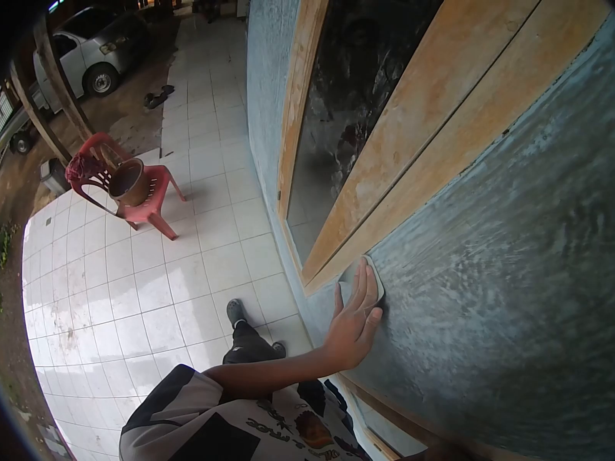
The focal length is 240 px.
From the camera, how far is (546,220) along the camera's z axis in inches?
3.73

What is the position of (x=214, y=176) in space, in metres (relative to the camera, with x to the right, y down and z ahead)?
(-0.771, -0.444, 1.817)

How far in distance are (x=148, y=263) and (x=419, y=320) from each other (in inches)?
72.69

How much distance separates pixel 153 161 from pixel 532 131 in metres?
2.238

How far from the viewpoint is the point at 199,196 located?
1.738 metres

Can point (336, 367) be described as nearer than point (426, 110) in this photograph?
No

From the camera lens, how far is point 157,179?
1247mm

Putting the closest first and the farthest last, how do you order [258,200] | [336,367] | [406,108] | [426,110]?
[426,110] → [406,108] → [336,367] → [258,200]

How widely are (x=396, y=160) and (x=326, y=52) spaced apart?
26.3cm

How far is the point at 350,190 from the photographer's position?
379mm

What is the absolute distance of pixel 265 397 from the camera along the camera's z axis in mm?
335

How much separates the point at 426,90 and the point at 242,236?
162.5 cm

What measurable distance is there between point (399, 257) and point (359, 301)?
117 millimetres

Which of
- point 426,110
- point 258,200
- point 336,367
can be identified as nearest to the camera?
point 426,110

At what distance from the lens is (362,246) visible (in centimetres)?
39.3

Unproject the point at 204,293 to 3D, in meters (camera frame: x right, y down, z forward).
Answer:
(-0.717, 0.427, 1.489)

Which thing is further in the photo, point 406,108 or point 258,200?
point 258,200

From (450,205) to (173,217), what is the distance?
187.0cm

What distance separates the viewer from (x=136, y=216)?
1.225m

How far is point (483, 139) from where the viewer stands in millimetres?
135

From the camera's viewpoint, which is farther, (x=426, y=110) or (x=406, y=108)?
(x=406, y=108)

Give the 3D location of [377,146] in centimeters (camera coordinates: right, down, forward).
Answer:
(8.6, -10.5, 27.2)

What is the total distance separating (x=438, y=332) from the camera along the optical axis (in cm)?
23.5
